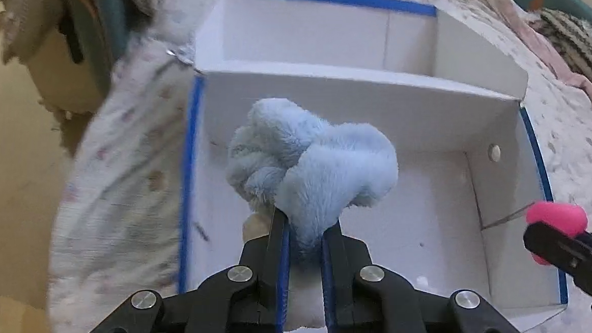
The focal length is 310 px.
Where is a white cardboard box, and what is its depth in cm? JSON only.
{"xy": [345, 55], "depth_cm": 46.6}
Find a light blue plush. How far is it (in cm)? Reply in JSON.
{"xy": [272, 170], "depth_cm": 12.3}
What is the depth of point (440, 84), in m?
0.274
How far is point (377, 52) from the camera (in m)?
0.473
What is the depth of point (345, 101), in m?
0.275
